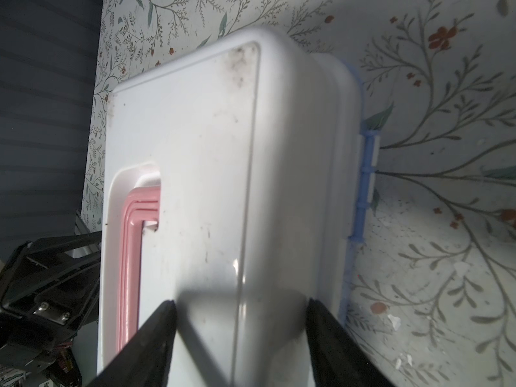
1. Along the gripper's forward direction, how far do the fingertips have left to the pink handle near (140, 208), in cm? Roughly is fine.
4
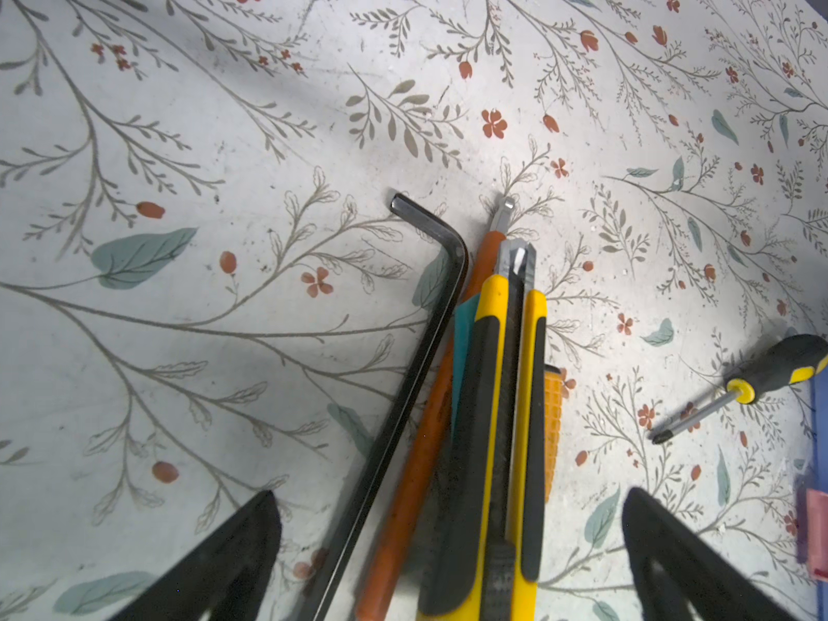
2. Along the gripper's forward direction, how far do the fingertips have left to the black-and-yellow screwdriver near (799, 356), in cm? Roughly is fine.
12
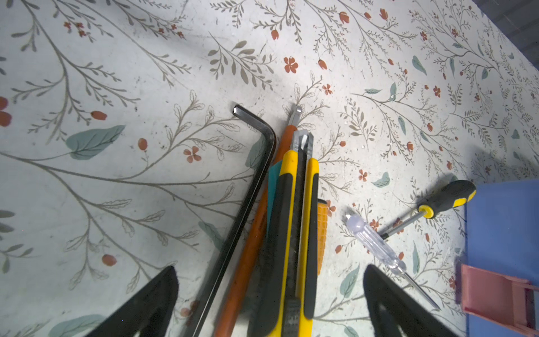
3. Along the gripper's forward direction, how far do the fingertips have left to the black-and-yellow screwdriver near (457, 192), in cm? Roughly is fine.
12
